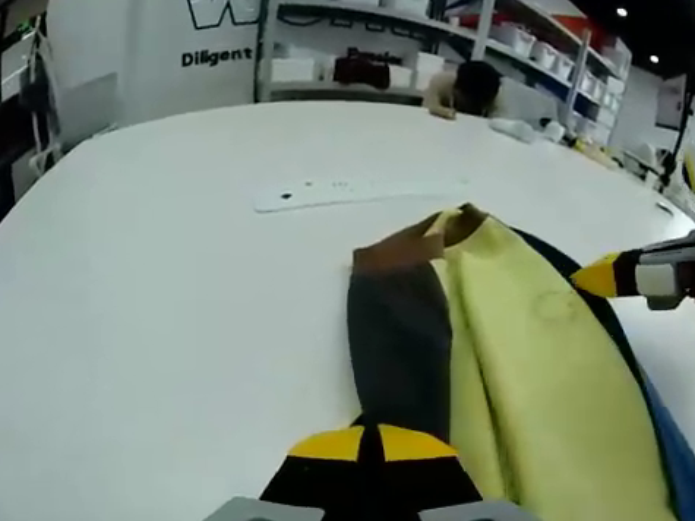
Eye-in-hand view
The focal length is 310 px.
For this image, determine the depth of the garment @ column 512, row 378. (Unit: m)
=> 0.134m.
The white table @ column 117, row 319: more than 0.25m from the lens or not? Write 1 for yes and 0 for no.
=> 0
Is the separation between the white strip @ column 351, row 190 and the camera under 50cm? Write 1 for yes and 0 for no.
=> 1
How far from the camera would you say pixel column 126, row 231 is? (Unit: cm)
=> 23.2cm.
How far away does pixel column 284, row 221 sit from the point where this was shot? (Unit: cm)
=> 25.5cm.
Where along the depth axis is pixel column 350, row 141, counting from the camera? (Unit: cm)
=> 46.5cm.
